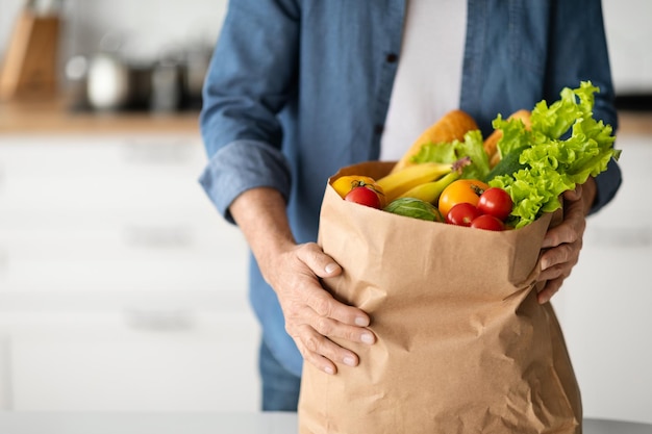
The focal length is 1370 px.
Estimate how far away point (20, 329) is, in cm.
350.6
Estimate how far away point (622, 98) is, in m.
3.858
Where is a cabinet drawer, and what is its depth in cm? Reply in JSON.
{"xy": [134, 368], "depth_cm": 349.8}
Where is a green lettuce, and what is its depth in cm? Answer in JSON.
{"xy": [554, 152], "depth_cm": 164.6}
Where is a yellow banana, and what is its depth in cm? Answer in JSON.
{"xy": [411, 178], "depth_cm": 179.8}
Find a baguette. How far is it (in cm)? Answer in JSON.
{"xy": [440, 134], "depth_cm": 192.7}
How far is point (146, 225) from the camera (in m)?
3.483
